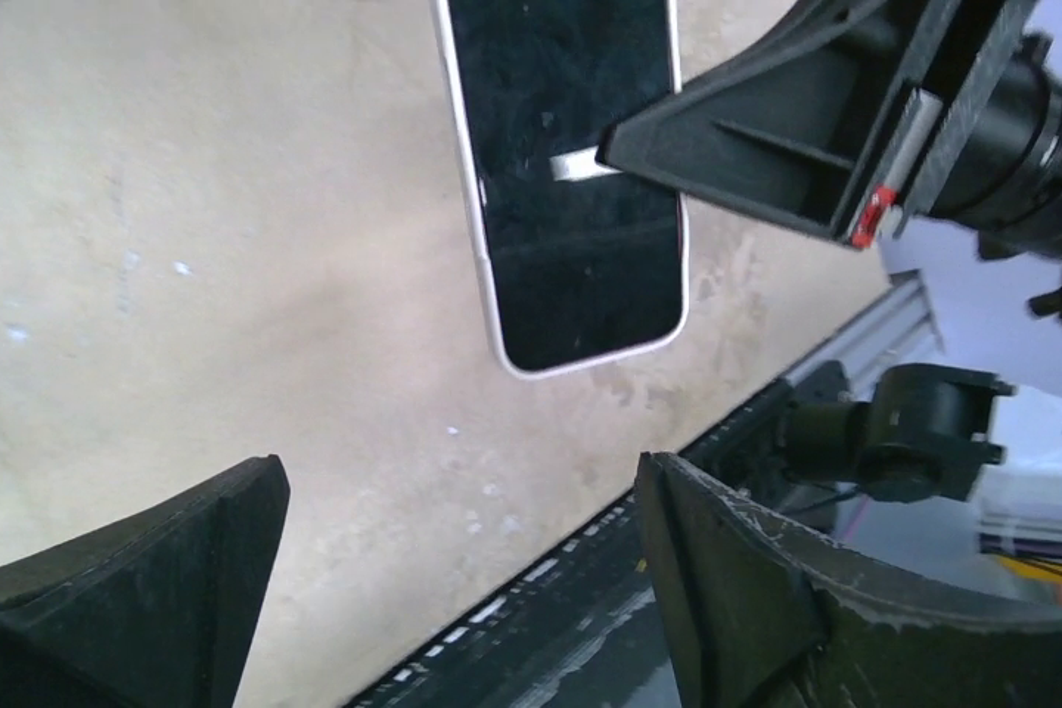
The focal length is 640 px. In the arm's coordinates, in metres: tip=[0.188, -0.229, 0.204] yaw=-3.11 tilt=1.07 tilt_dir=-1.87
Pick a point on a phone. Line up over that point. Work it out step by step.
Phone: at (558, 65)
Where the gripper would land: (277, 460)
Offset right in the image ≈ 0.036 m
Offset up in the image ≈ 0.120 m
Image right, in the arm's axes = (cos(yaw), sin(yaw)) = (cos(-3.11), sin(-3.11)) = (-1.000, -0.032)
Image up, in the arm's axes = (-sin(yaw), cos(yaw)) = (0.032, -1.000)
Move = offset right * image right + offset up * image up = 0.036 * (-1.000, -0.032) + 0.120 * (0.032, -1.000) = (-0.032, -0.121) m
Goal = tip + move = (0.188, -0.229) + (-0.032, -0.121) = (0.156, -0.350) m
Distance to move = sqrt((-0.032)^2 + (-0.121)^2) = 0.125 m
Already lined up (within 0.02 m)? 0.125 >= 0.02, so no
